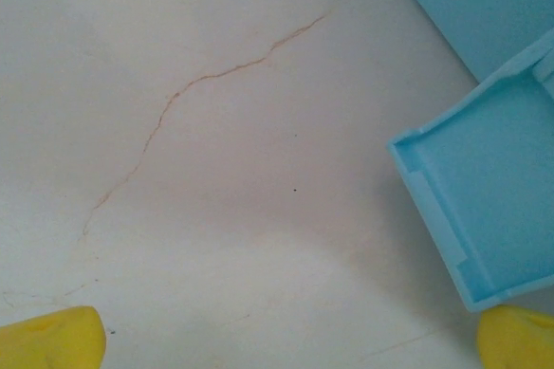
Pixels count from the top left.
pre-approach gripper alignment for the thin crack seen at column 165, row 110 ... Left: 4.8 cm; up: 3.5 cm.
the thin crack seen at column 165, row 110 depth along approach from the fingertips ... 7.7 cm.
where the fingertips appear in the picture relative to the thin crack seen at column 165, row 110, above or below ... Below.
